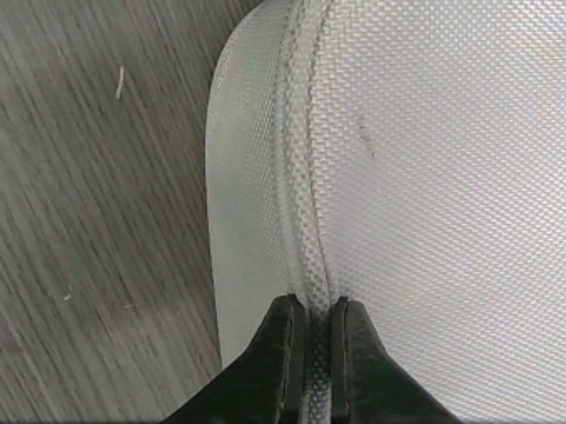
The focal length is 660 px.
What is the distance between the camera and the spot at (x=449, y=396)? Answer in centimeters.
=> 16 cm
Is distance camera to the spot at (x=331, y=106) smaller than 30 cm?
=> Yes
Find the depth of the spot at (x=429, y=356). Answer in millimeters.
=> 152 mm
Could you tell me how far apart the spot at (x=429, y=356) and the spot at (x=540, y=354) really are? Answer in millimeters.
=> 31 mm
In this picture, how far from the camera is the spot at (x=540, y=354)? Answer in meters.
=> 0.16 m
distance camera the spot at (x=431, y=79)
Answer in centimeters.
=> 14 cm
